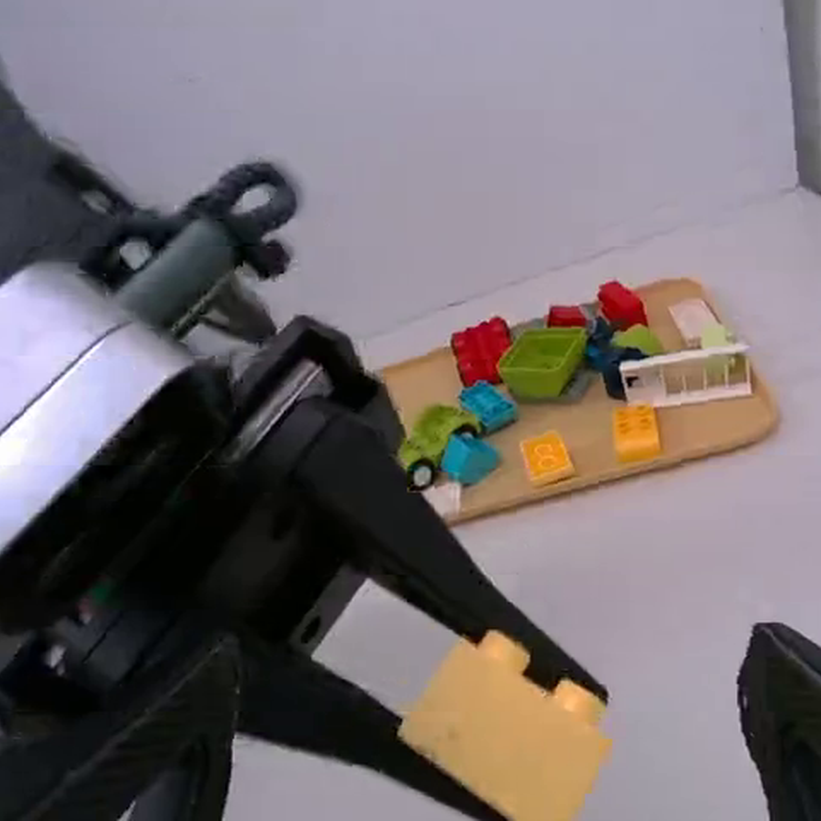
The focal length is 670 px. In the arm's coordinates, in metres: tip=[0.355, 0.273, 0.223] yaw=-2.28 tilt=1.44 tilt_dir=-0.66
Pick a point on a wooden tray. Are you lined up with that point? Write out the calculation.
Wooden tray: pixel (696, 431)
Spot straight below the gripper: (559, 778)
Gap right in the picture ≈ 0.077 m
Gap up in the picture ≈ 0.356 m
Picture right, in the arm's axes = (cos(yaw), sin(yaw)) = (cos(-2.28), sin(-2.28)) = (-0.651, -0.759)
Picture up, in the arm's axes = (-sin(yaw), cos(yaw)) = (0.759, -0.651)
Move = gap right · picture right + gap up · picture up = 0.077 · (-0.651, -0.759) + 0.356 · (0.759, -0.651) = (0.220, -0.290) m
Goal = tip + move = (0.355, 0.273) + (0.220, -0.290) = (0.575, -0.017) m
Length of the move = √(0.220² + (-0.290)²) = 0.364 m
Lined up (within 0.02 m)? 0.364 ≥ 0.02, so no
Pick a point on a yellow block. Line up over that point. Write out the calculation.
Yellow block: pixel (635, 426)
Spot straight below the gripper: (559, 778)
Gap right in the picture ≈ 0.034 m
Gap up in the picture ≈ 0.357 m
Picture right, in the arm's axes = (cos(yaw), sin(yaw)) = (cos(-2.28), sin(-2.28)) = (-0.651, -0.759)
Picture up, in the arm's axes = (-sin(yaw), cos(yaw)) = (0.759, -0.651)
Move = gap right · picture right + gap up · picture up = 0.034 · (-0.651, -0.759) + 0.357 · (0.759, -0.651) = (0.249, -0.258) m
Goal = tip + move = (0.355, 0.273) + (0.249, -0.258) = (0.604, 0.015) m
Length of the move = √(0.249² + (-0.258)²) = 0.359 m
Already lined up (within 0.02 m)? 0.359 ≥ 0.02, so no
